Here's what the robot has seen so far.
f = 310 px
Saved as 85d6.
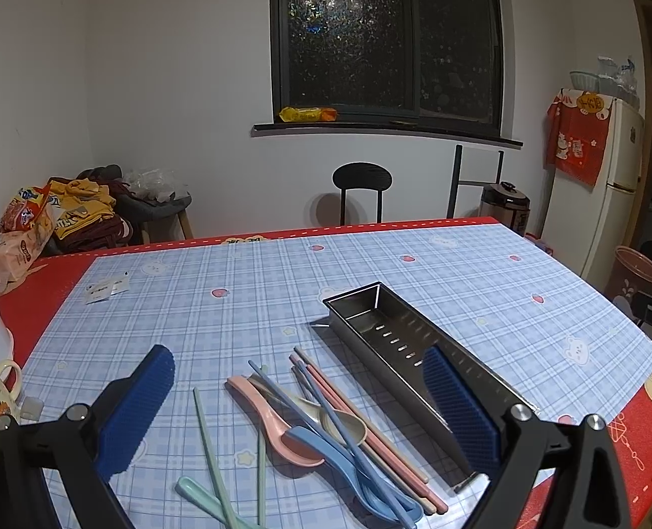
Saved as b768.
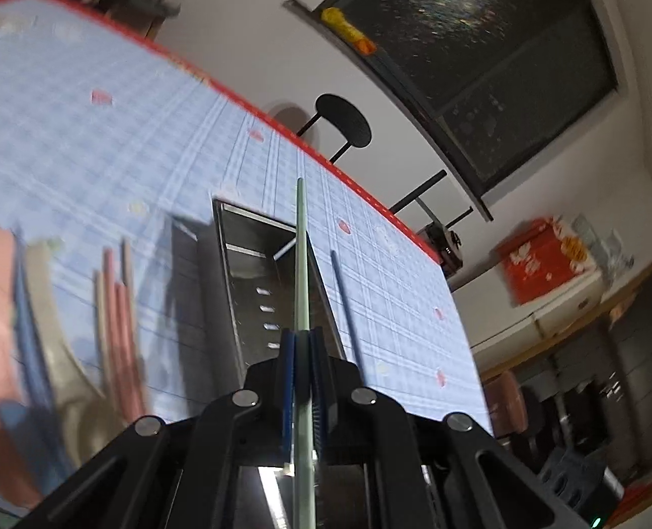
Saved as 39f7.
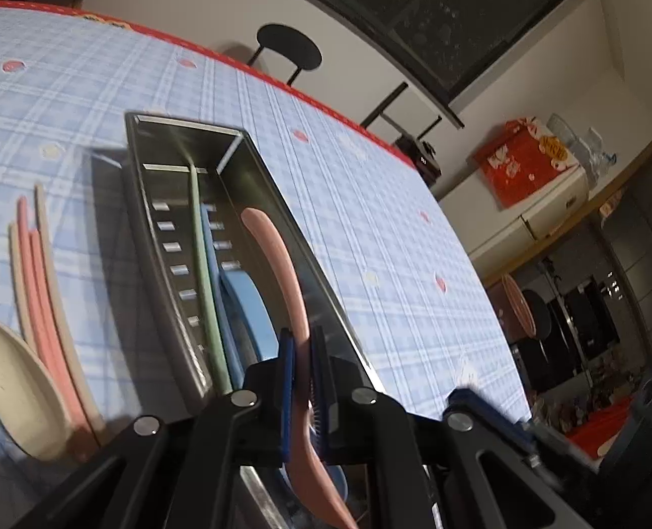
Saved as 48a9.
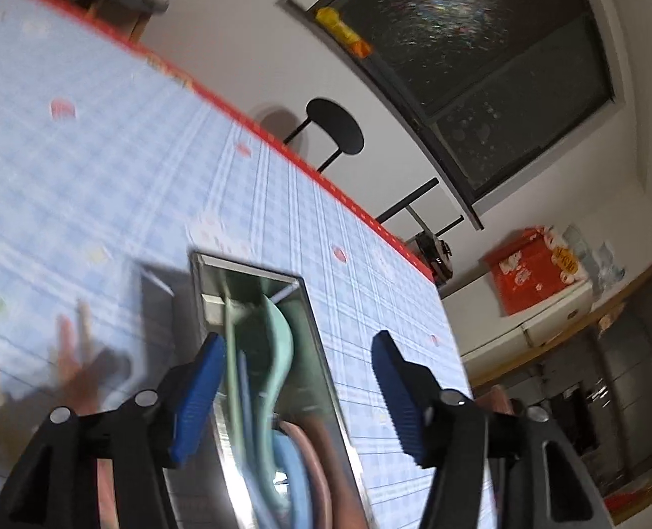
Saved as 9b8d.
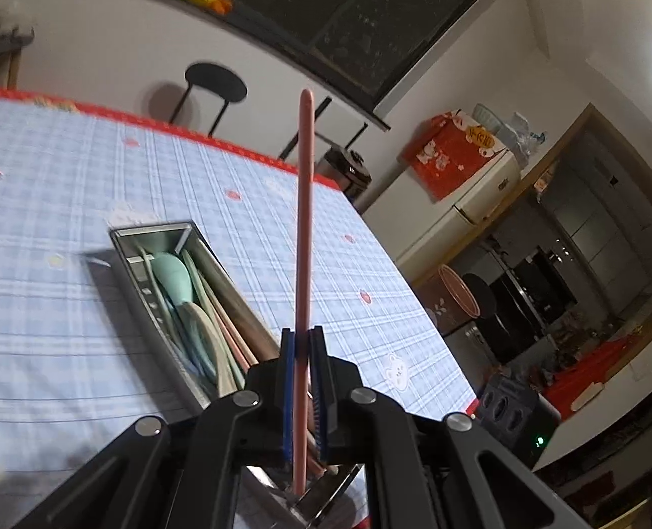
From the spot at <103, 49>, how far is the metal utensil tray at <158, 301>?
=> Approx. 109.8 cm.
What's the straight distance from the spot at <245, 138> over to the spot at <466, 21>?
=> Approx. 154.9 cm.
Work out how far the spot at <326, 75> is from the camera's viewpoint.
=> Approx. 136.2 cm.
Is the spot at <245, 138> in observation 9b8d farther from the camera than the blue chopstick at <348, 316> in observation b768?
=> Yes.
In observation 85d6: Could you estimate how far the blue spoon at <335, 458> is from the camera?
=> Approx. 22.7 cm.
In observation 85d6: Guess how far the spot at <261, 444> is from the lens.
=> Approx. 25.4 cm.
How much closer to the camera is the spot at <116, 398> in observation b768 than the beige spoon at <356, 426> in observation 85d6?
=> 13.7 cm.
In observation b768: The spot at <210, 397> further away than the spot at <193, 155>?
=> No.
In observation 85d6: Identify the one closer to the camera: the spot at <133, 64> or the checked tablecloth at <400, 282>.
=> The checked tablecloth at <400, 282>.
